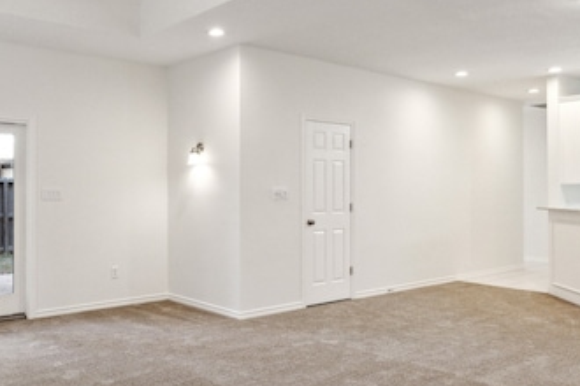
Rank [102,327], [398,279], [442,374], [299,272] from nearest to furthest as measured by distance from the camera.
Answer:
[442,374], [102,327], [299,272], [398,279]

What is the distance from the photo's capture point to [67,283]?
525cm

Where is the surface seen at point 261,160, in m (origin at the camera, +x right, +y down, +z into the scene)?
(-0.31, -0.32, 5.53)

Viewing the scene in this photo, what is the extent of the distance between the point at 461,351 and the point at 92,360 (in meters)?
2.77

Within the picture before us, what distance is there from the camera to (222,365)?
3870 millimetres

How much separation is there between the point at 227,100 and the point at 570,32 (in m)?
3.12

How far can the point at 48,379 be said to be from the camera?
3382 millimetres

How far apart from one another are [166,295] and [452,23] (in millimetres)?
3897

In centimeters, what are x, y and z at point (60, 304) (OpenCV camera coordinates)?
(-227, 111, 519)

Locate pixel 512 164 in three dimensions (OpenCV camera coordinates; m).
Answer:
(3.23, -0.44, 9.12)

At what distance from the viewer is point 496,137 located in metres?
8.80

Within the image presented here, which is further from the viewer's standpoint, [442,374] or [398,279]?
[398,279]

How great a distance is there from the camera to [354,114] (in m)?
6.55

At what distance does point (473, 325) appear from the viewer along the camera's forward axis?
17.9ft

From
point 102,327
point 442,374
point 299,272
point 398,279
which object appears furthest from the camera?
point 398,279

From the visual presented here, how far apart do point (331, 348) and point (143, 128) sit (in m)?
3.07

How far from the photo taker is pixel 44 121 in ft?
16.7

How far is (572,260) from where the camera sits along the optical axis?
6.74 metres

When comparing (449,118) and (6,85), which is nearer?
(6,85)

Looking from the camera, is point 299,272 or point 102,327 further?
point 299,272

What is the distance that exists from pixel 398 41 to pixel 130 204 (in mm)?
3118

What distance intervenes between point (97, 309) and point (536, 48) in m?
5.13

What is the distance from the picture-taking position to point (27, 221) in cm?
499
